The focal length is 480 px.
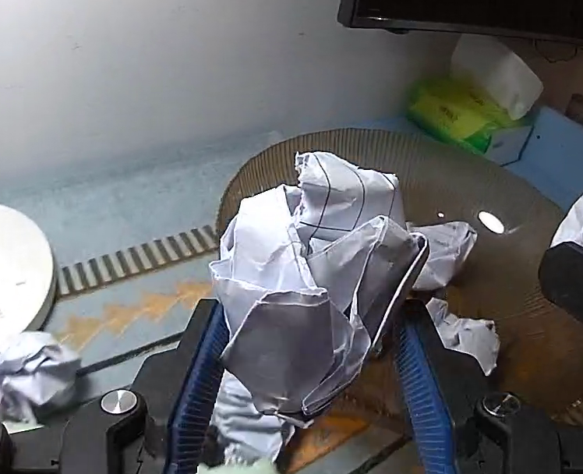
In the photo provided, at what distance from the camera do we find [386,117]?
1.913ft

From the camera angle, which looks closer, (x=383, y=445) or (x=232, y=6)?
(x=383, y=445)

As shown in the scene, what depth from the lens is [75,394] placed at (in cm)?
24.1

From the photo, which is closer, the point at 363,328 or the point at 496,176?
the point at 363,328

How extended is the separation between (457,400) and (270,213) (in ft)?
0.182

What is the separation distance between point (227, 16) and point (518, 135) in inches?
14.57

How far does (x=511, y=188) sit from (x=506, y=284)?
8.2cm

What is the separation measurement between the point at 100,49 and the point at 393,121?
37.7 centimetres

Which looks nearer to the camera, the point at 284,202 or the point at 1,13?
the point at 284,202

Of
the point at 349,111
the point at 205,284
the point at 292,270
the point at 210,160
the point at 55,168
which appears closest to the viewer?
the point at 292,270

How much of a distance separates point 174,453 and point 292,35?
421 mm

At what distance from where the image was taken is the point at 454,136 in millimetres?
536

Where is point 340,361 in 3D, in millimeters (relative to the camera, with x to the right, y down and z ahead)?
(10, 27, 100)

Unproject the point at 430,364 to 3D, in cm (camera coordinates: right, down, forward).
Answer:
(2.8, 2.6, 9.1)

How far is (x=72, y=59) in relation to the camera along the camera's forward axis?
322mm

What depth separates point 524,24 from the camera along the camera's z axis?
1.472 feet

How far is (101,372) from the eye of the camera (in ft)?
0.840

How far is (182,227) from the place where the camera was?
1.197 ft

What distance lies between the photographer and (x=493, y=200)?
0.367m

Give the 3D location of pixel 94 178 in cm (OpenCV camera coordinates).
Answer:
(-16.9, -4.7, 38.5)

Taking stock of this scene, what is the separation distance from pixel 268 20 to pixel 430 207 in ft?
0.724

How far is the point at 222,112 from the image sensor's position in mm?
437

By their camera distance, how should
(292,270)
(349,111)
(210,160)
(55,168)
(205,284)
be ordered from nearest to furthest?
(292,270)
(205,284)
(55,168)
(210,160)
(349,111)
